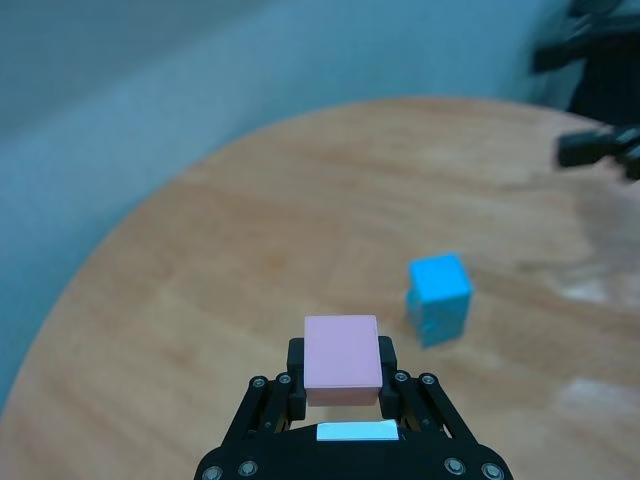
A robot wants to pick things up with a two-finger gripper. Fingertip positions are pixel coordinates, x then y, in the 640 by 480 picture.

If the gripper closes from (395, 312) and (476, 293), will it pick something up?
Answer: Yes

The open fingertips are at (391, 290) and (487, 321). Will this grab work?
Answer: Yes

